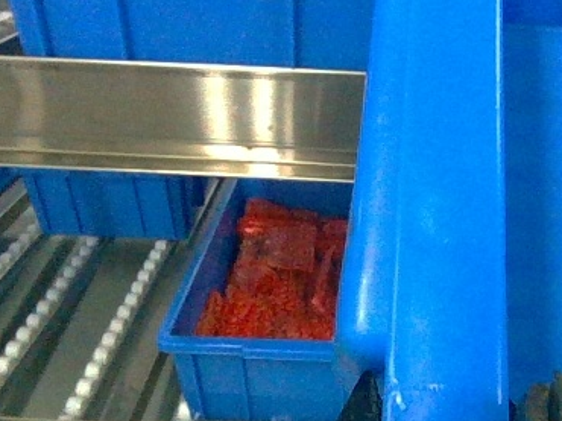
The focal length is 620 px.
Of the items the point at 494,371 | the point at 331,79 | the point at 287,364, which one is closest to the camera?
the point at 494,371

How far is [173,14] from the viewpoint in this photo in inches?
20.09

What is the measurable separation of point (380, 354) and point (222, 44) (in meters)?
0.469

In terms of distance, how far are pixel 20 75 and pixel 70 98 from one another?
40mm

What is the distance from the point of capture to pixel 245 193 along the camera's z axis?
3.475 ft

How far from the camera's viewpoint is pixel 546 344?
0.731 ft

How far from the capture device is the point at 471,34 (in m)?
0.097

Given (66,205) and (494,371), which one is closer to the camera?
(494,371)

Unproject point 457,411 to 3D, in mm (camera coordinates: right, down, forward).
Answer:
(22, 25, 72)

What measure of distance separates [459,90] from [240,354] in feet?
2.502

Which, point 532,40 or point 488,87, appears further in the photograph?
point 532,40

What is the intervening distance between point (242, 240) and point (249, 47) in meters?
0.538

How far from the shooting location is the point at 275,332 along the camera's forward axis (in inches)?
35.75

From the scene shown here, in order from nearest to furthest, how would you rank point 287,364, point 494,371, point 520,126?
1. point 494,371
2. point 520,126
3. point 287,364

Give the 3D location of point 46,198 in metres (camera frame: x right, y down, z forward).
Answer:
(-0.387, -0.018, 1.093)

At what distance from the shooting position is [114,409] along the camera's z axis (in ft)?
3.099

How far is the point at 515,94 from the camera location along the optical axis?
0.275 m

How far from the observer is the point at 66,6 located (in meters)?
0.530

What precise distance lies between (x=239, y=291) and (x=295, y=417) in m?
0.217

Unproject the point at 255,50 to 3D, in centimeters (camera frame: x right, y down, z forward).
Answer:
(-1.9, -12.9, 51.6)

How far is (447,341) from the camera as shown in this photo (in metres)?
0.076

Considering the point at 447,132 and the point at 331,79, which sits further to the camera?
the point at 331,79

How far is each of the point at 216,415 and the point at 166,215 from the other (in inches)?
13.97
